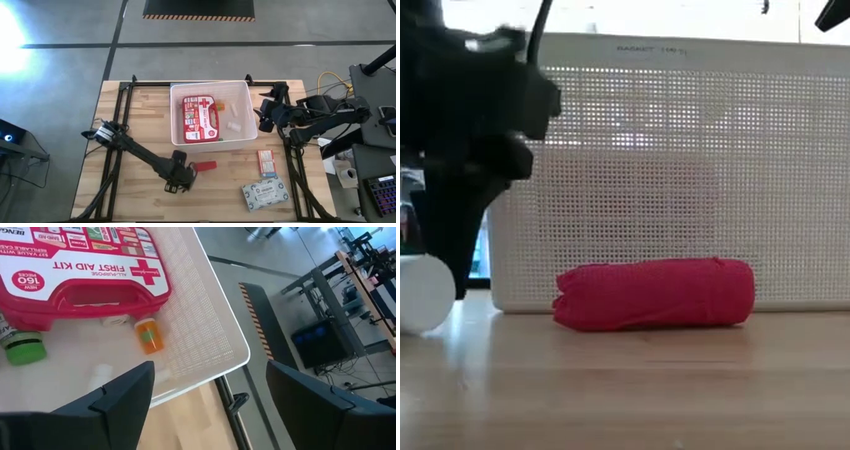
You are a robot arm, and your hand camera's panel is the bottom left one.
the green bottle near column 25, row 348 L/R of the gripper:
left
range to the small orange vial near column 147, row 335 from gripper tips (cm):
28.9
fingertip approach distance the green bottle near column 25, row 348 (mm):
159
